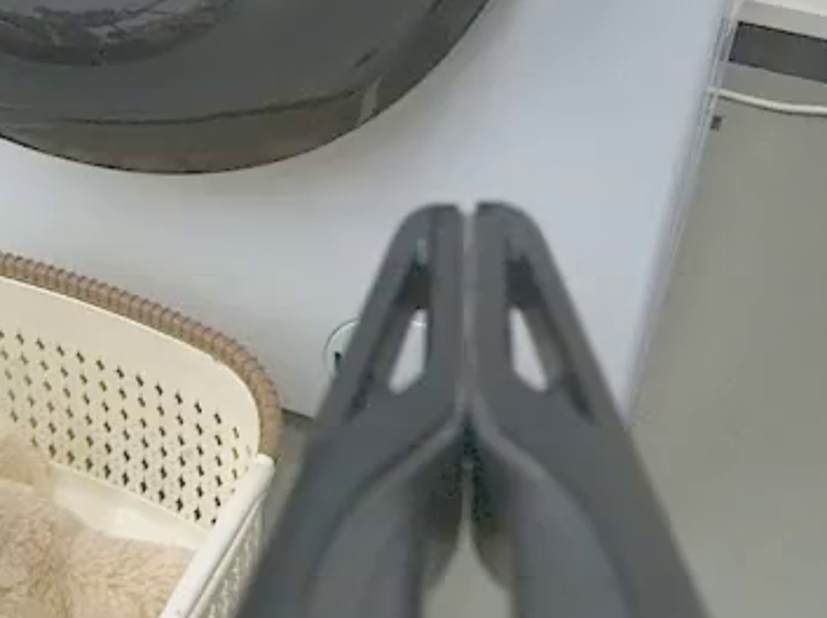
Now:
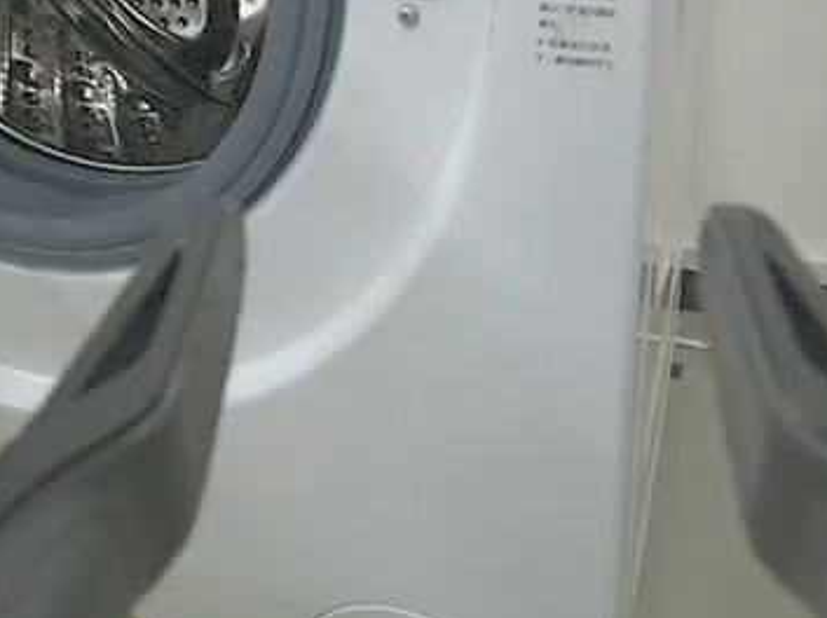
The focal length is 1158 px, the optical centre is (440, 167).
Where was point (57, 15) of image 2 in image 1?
out of view
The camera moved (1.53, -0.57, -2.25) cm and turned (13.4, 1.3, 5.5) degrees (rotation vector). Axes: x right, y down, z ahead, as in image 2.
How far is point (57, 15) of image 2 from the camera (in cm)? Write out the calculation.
Match in image 1: out of view, so can't triangulate
Depth by eye ≈ 89.8 cm
